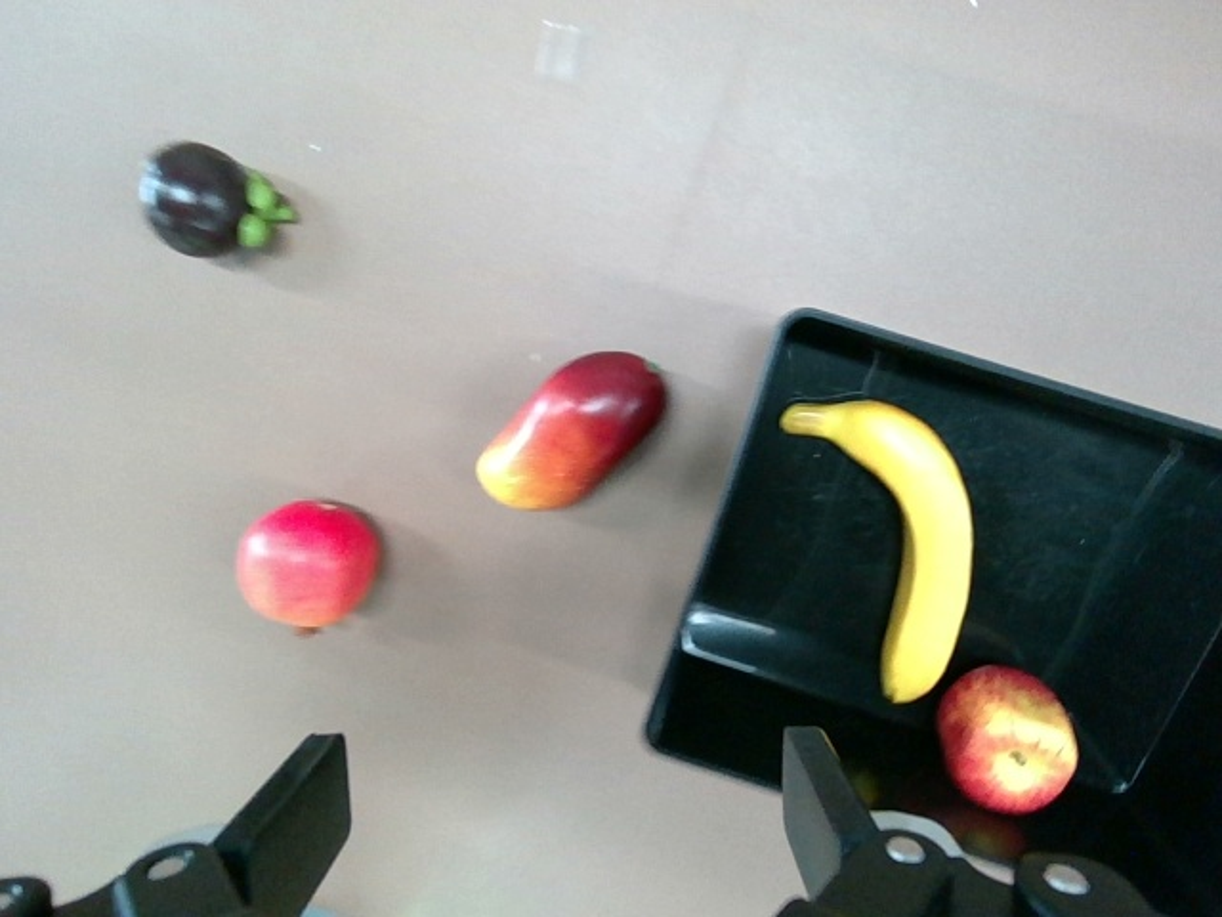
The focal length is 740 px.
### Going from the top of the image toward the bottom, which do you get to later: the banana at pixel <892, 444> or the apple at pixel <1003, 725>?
The apple

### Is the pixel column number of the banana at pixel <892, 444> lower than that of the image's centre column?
No

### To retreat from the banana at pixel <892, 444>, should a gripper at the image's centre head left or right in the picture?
Left

